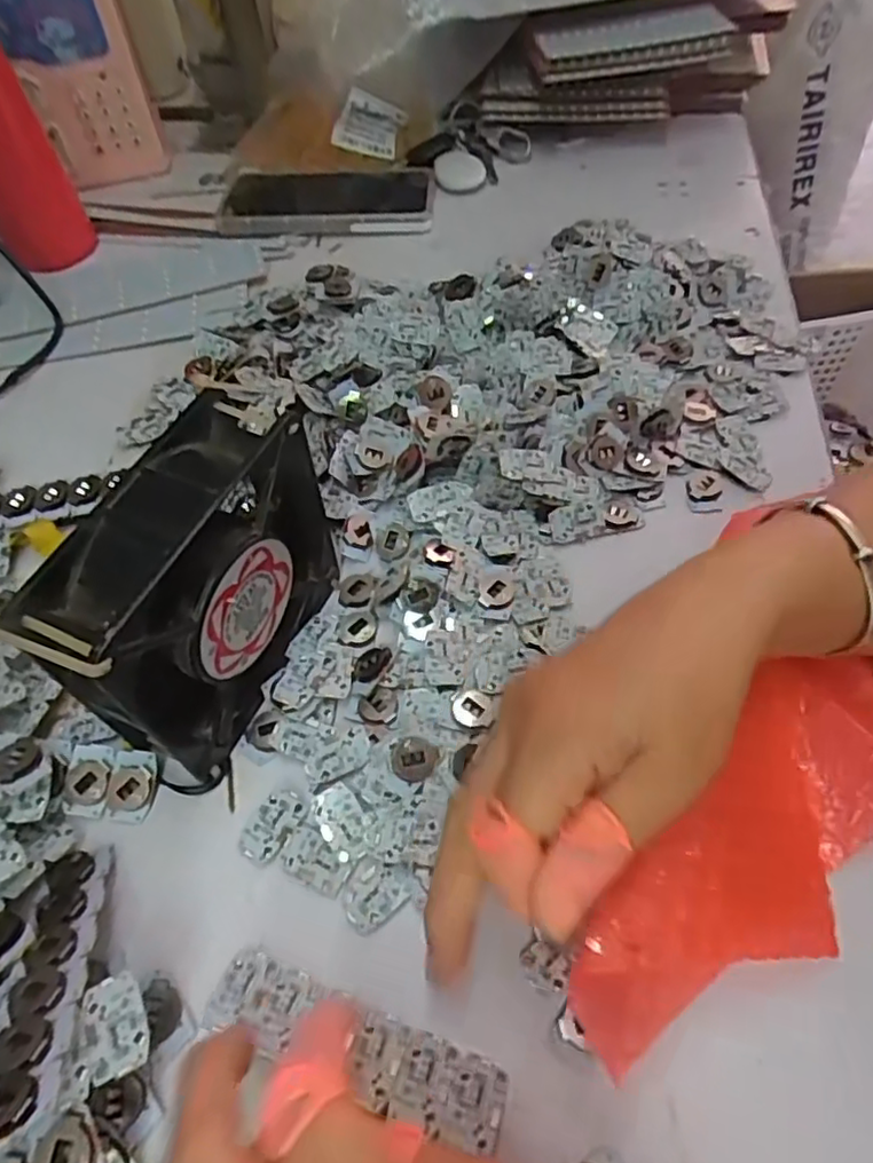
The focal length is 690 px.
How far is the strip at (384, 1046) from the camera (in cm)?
24.5
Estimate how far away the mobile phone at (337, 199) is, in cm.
54.4
